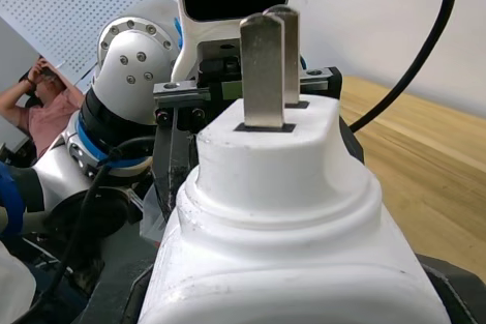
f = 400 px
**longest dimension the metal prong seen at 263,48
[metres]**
Approximately 0.017 metres.

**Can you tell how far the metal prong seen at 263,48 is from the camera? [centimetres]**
Somewhere near 6.4 centimetres.

